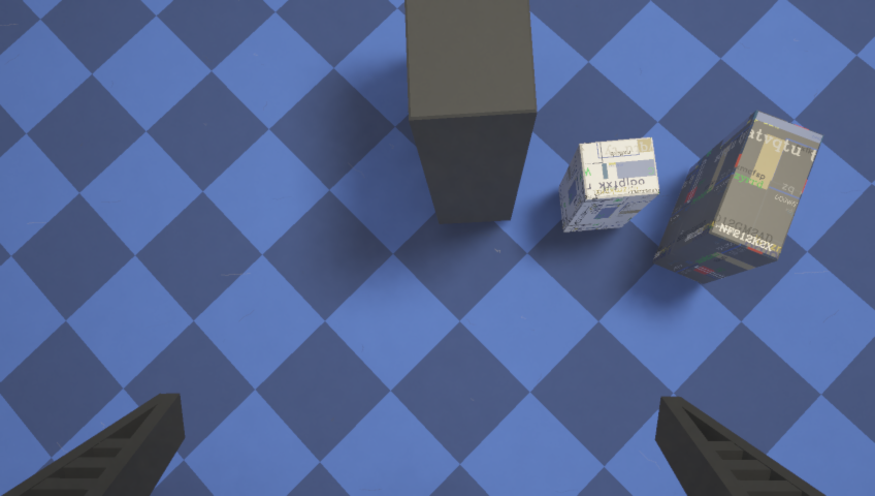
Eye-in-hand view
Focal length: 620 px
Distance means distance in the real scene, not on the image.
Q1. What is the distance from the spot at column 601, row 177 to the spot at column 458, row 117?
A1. 10.5 centimetres

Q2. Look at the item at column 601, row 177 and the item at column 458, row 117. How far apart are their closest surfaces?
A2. 2.9 centimetres

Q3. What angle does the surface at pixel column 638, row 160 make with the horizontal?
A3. 0°

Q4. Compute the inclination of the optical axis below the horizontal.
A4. 80°

